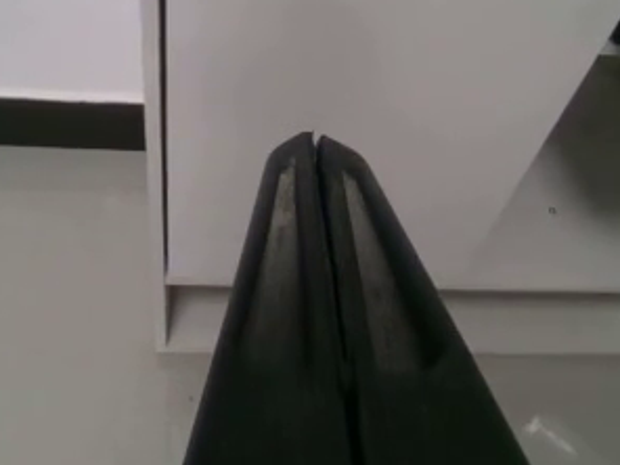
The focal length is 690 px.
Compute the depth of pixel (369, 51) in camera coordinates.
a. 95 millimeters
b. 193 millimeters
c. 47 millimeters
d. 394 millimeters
d
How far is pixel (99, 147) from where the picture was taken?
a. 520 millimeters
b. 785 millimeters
b
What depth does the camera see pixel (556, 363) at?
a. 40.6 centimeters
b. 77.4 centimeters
b
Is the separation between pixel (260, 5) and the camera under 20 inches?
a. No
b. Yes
b
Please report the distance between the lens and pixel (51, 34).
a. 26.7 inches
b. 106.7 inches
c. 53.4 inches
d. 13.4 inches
a
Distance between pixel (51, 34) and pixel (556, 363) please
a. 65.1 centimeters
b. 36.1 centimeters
a
